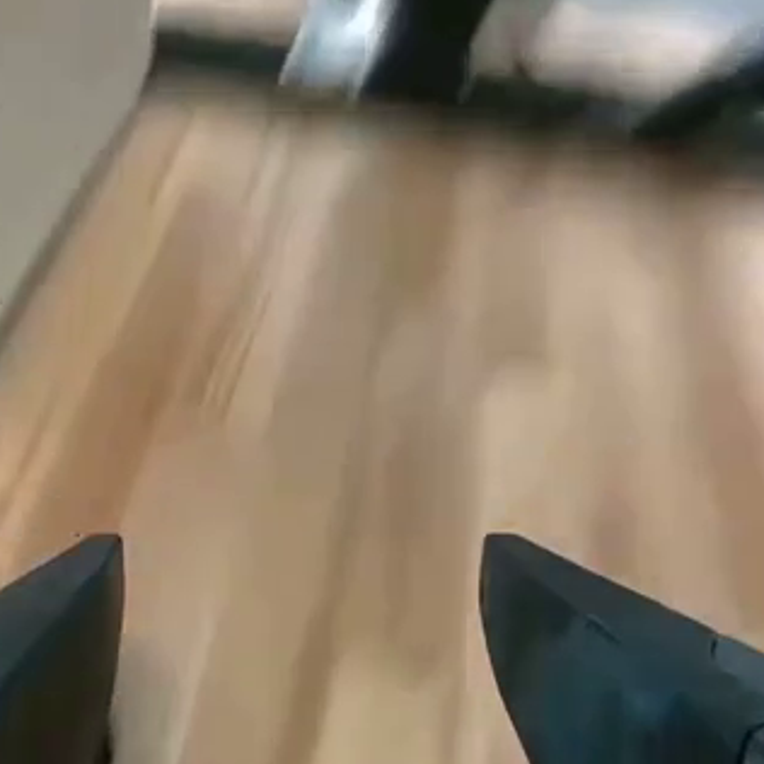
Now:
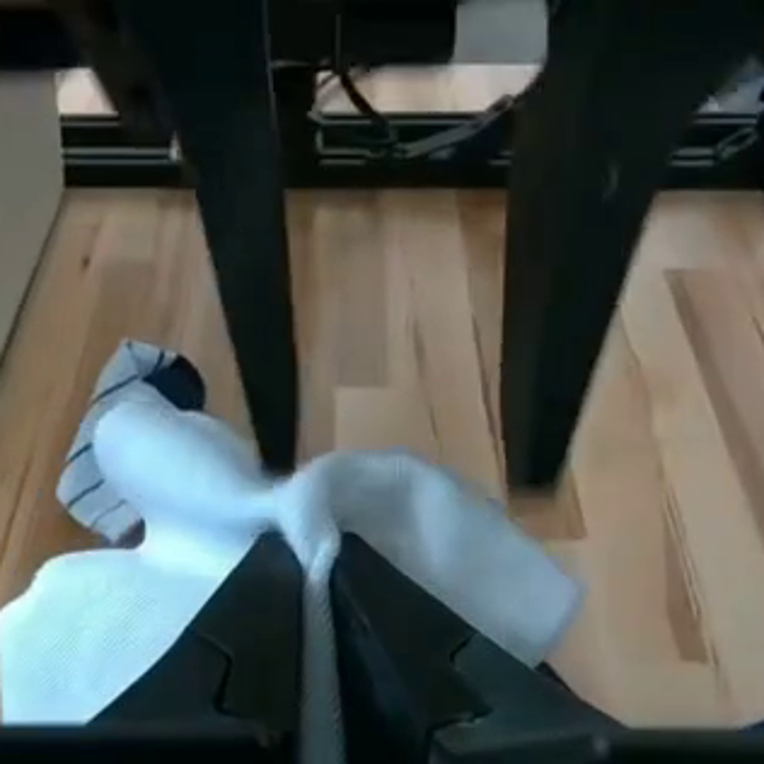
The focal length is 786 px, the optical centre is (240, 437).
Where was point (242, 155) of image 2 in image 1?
moved
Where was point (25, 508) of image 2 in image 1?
[31, 484]
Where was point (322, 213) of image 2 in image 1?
[464, 169]
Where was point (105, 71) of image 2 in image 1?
moved
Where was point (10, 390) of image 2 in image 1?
[36, 318]
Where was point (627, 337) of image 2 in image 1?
out of view
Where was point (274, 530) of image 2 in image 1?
moved
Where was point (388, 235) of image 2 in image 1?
[546, 208]
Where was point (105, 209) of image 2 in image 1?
[189, 121]
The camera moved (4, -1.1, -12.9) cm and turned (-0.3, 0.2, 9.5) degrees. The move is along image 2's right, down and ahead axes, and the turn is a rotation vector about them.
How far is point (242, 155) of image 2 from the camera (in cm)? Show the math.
Match in image 1: it moved, so can't triangulate
Depth by eye: about 10.6 cm
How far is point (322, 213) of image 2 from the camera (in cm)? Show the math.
Match in image 1: (464, 169)
Lens distortion: small
Without the rotation = (464, 169) rotated by (0.3, -0.2, -9.5) degrees = (414, 132)
Shift in x = 414 - 322 = 92 px
Pixels from centre = 414 - 240 = 174 px
Depth = (focal length * move right - pixels from centre * move ahead) / shift = (786 * 4 - 174 * (-12.9)) / 92 = (3144 - (-2244.6)) / 92 = 5388.6 / 92 = 58.6 cm
